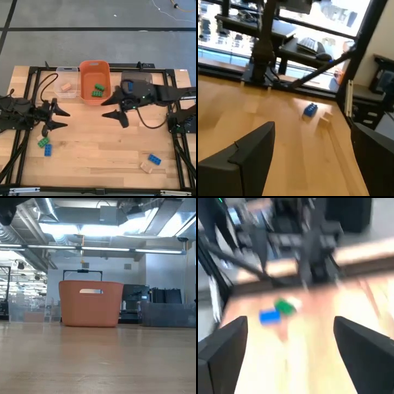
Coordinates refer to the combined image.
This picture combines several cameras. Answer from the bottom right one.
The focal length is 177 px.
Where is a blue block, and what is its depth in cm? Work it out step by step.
Position in the image: (269, 315)
Opposite edges: (259, 318), (280, 315)
Size in pixels = sqrt((280 - 259)^2 + (318 - 315)^2) = 21 px
Real size ≈ 6.6 cm
Depth = focal length * real size / size in pixels = 177 * 6.6 / 21 = 55.6 cm
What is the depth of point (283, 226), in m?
0.319
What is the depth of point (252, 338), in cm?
51.6
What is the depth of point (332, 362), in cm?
40.4
